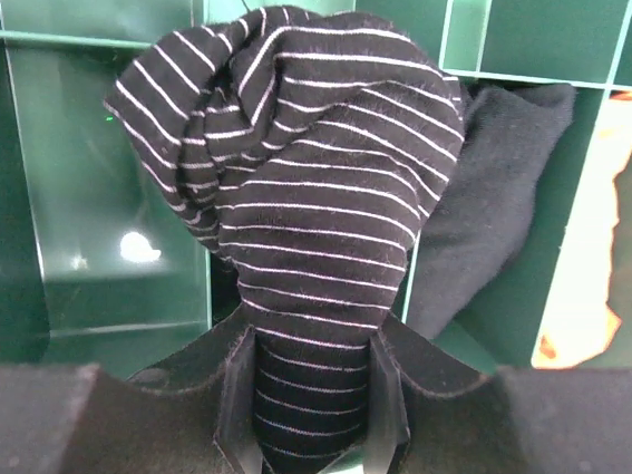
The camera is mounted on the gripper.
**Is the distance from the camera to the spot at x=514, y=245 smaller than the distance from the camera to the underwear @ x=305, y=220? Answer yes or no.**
no

